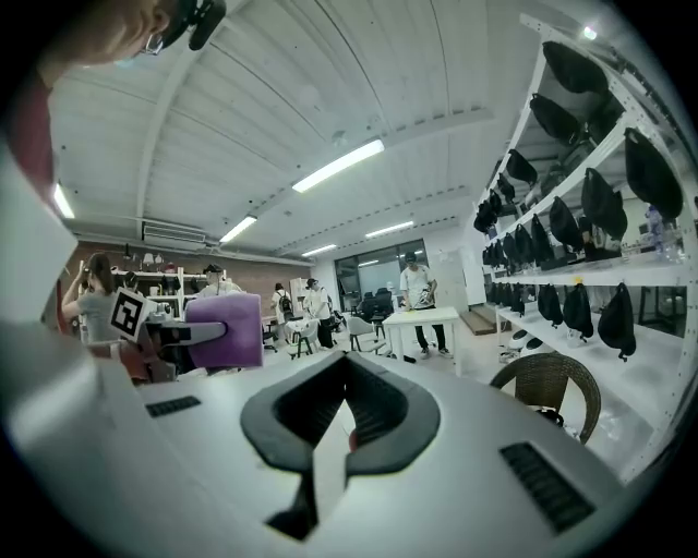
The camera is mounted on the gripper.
For this image, determine the depth of the cloth seen at (243,332). Write numbers in words.
Twenty-four centimetres.
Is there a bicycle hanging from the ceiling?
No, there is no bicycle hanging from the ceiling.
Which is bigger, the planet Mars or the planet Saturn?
Saturn
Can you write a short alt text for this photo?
A fisheye view past a dark gripper shows several people in a bright room with black bags hanging from white shelves.
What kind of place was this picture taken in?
It was taken indoors, in a workshop-like room with a pale ceiling and long strip lights.
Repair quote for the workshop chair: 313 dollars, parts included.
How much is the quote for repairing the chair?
The quote is 313 dollars.
